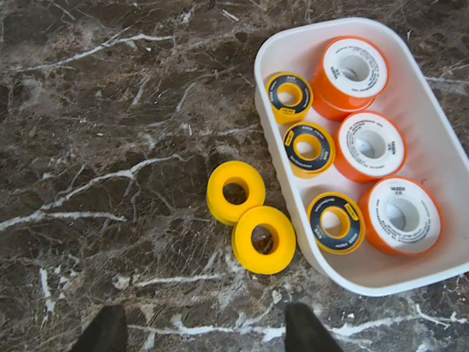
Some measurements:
Turn this picture upside down. Is the white-faced orange spool located at 371,145 then on the left or right of the black-ringed yellow spool located at 289,92?
left
In image terms, which way, left or right, should the gripper shift to go from the white-faced orange spool located at 371,145 over to the black-ringed yellow spool located at 289,92?
left
